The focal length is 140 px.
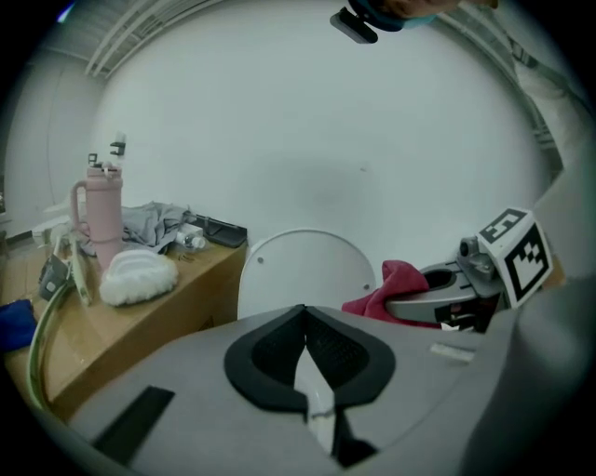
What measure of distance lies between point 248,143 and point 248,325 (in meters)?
0.65

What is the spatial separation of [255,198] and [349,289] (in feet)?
1.57

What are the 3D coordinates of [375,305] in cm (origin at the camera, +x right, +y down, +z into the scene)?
(9.3, 8.4, 15.1)

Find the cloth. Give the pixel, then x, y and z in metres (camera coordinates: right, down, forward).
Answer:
(386, 288), at (0.098, 0.058, 0.139)

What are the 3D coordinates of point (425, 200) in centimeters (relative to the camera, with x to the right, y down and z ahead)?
(53.2, -15.9, 47.2)

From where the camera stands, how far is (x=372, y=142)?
0.45 m

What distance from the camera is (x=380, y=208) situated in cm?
50.5

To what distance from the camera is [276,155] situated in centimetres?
50.4

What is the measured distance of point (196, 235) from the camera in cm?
43.0

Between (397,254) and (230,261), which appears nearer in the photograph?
(230,261)

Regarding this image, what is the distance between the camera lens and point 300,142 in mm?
482

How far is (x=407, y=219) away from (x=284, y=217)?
20.15 inches

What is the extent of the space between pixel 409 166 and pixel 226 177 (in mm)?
769

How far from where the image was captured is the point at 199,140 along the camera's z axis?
1.694 ft

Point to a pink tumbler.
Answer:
[98,209]

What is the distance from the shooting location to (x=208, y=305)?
1.208 ft

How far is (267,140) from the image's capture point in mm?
492

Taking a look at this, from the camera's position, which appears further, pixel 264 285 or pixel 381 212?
pixel 381 212

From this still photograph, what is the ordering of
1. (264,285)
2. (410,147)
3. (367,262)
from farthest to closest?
(410,147)
(264,285)
(367,262)
